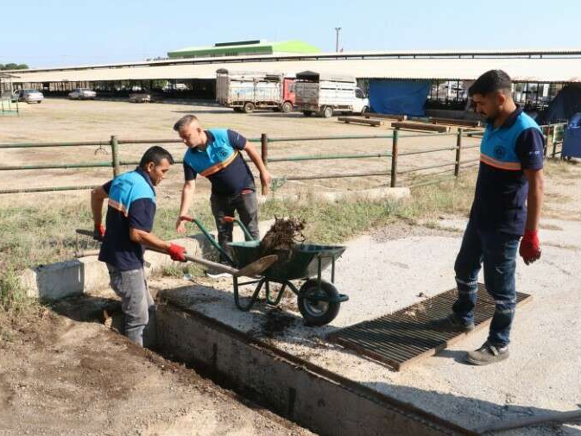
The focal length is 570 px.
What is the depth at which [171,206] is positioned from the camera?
8.68 metres

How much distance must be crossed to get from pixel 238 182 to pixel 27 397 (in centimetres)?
247

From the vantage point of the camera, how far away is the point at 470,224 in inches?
155

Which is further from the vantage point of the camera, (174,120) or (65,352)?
(174,120)

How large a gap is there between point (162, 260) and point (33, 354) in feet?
5.82

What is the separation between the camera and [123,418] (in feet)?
10.6

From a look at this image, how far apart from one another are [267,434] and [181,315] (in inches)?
71.2

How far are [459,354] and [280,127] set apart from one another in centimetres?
2277

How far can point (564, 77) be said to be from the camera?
94.4 feet

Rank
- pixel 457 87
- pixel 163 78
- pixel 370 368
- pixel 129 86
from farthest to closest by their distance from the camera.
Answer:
pixel 129 86
pixel 163 78
pixel 457 87
pixel 370 368

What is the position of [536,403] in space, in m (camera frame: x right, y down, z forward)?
(1.47, 1.11, 3.45)

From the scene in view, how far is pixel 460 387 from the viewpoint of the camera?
3606 mm

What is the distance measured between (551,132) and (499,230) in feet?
57.9

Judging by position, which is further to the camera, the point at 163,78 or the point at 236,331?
the point at 163,78

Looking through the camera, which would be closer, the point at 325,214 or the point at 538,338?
the point at 538,338

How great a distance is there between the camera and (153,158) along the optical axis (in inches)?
158

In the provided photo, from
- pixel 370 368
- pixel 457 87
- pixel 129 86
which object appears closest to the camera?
pixel 370 368

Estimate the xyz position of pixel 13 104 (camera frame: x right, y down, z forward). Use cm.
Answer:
(-1964, -807, 4031)

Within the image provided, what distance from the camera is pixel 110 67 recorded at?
7414 centimetres

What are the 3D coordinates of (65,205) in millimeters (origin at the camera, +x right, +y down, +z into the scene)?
(-3232, -186, 8170)

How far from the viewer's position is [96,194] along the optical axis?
434 cm

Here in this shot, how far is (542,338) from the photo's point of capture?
14.3 feet

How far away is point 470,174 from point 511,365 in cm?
912
